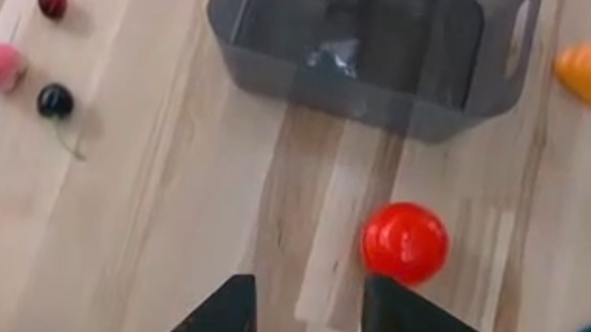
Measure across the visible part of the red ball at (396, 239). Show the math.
Physical span ≈ 5.5 cm
Endpoints: (363, 227), (446, 257)
Span in the image = √((446 - 363)² + (257 - 227)²) = 88 px
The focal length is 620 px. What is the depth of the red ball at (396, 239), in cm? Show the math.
Distance from the camera = focal length · physical span / span in the image = 620 · 5.5 / 88 = 38.8 cm
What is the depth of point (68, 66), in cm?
45.0
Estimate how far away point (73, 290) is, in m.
0.42
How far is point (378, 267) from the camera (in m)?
0.40
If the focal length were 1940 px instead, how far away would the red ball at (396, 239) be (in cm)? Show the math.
Distance from the camera = focal length · physical span / span in the image = 1940 · 5.5 / 88 = 121.2 cm
